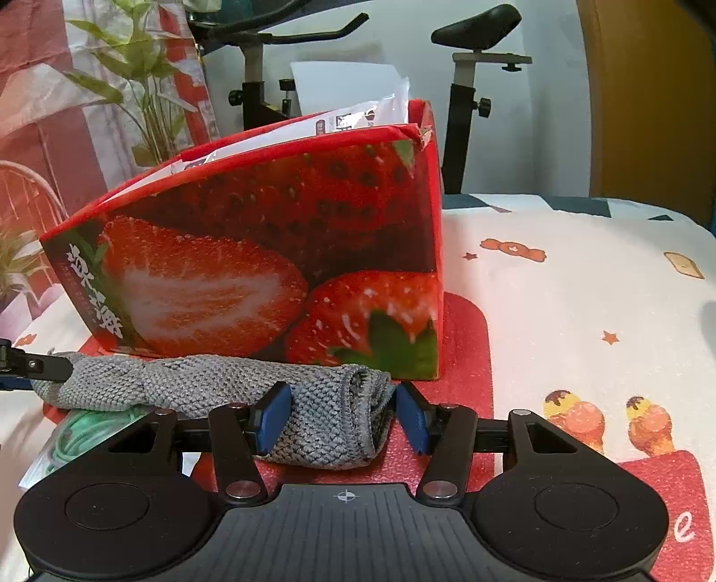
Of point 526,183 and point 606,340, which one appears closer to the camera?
point 606,340

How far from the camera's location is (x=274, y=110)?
82.8 cm

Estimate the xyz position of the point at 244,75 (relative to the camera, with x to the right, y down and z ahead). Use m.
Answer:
(-0.316, -0.767, 0.843)

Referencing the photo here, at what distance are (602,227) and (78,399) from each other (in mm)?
492

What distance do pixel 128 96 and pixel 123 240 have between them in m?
0.641

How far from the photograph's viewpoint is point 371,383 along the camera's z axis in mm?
138

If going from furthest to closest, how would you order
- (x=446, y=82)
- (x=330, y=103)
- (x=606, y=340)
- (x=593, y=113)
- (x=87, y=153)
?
1. (x=446, y=82)
2. (x=330, y=103)
3. (x=87, y=153)
4. (x=593, y=113)
5. (x=606, y=340)

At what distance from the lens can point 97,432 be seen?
0.504ft

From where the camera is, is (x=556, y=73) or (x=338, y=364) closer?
(x=338, y=364)

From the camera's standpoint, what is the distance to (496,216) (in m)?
0.330

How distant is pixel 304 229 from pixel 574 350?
0.168 m

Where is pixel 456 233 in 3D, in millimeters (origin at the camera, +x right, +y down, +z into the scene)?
(112, -79, 310)

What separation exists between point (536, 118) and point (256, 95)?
2.841 feet

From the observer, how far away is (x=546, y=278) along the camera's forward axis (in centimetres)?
22.6

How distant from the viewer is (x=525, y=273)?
23.7 centimetres

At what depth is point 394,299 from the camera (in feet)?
0.487

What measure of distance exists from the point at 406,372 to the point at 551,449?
0.360 feet

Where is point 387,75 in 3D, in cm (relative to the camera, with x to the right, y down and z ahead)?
(13.6, -73.1, 83.0)

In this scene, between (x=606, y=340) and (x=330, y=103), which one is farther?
(x=330, y=103)

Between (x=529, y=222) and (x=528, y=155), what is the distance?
0.888 meters

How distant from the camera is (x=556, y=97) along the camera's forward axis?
0.581m

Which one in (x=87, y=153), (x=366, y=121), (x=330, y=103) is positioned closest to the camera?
(x=366, y=121)

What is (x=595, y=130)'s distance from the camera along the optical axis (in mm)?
406
